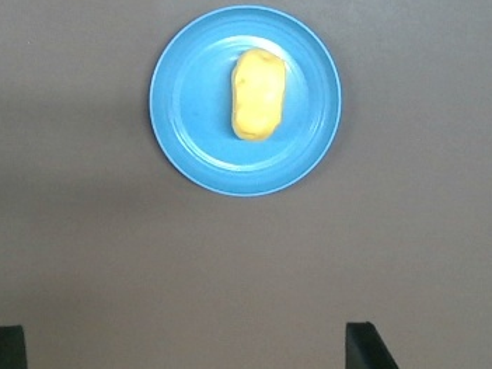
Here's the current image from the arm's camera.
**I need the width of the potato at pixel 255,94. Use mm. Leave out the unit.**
53

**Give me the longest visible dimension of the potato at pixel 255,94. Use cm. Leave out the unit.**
9.3

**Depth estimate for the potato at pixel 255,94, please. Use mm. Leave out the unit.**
537

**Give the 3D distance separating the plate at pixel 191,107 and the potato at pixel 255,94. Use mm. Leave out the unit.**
78

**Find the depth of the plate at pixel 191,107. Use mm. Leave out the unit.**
578

